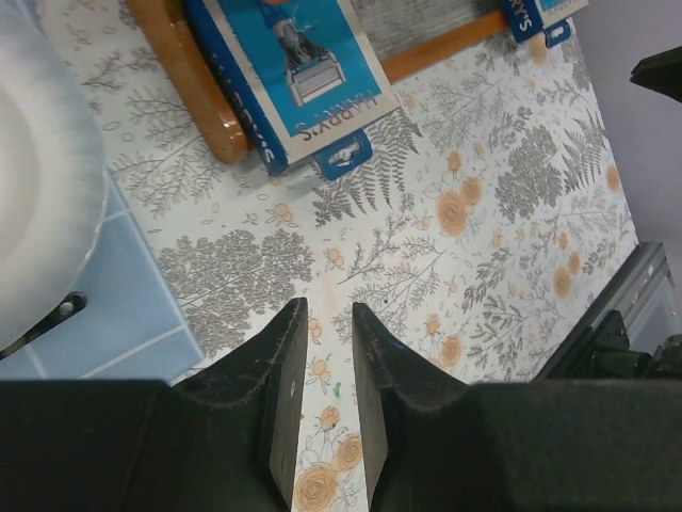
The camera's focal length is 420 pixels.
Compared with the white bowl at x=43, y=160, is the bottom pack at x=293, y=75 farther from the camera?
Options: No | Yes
Yes
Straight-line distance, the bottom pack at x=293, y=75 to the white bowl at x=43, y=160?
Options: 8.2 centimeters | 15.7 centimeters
15.7 centimeters
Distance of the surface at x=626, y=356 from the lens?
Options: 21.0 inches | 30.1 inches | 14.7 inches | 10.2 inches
21.0 inches
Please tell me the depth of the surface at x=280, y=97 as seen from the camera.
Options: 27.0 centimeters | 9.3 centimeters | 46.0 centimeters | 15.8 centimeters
27.0 centimeters
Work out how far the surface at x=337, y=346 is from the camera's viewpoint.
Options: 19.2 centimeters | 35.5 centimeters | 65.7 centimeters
35.5 centimeters
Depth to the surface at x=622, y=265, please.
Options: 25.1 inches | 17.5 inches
25.1 inches
